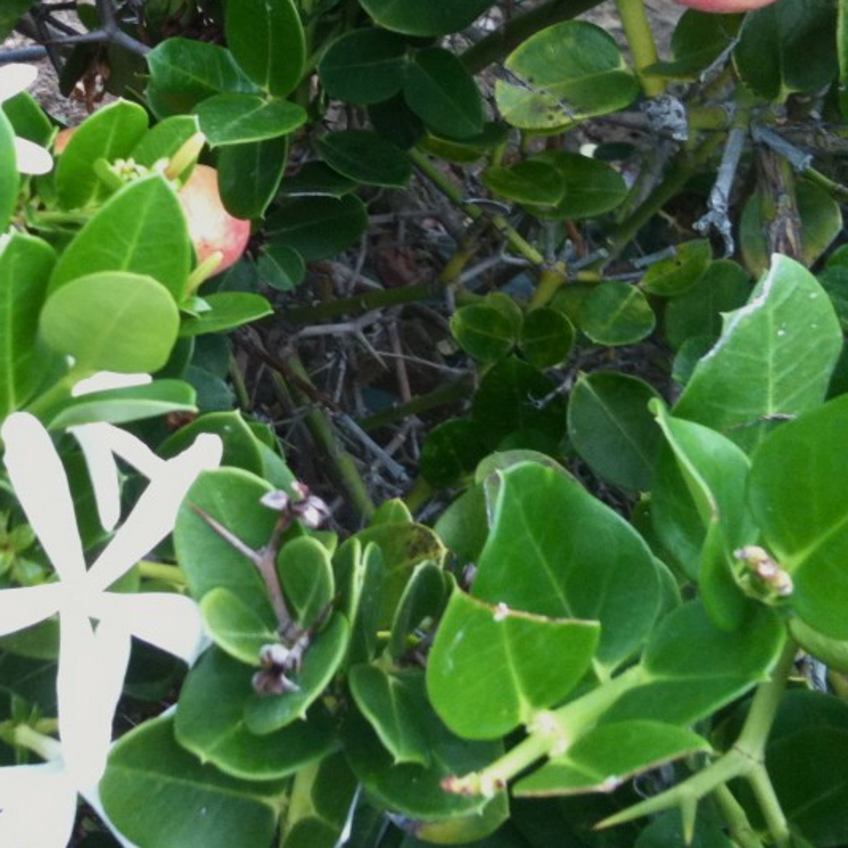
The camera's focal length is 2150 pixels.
The range from the camera to the green leaf at pixel (568, 559) is 14.0 inches.
